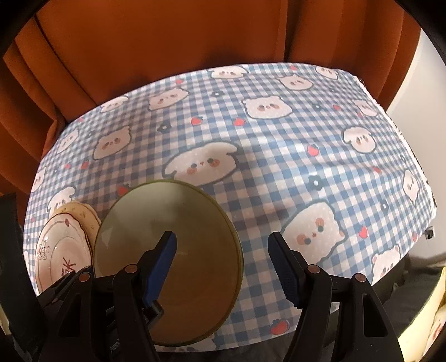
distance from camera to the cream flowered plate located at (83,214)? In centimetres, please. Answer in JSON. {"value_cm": 18.6}
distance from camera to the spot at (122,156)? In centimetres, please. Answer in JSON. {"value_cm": 27.9}
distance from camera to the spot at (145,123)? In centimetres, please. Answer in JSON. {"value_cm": 31.2}
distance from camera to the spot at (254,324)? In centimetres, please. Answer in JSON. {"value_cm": 15.8}
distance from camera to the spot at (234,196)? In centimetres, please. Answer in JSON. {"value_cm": 23.1}
